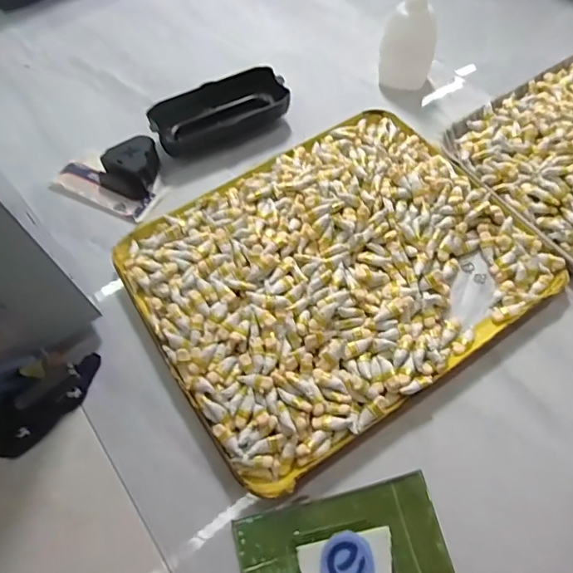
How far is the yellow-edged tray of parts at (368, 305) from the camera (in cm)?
30.9
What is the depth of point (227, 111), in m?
0.371
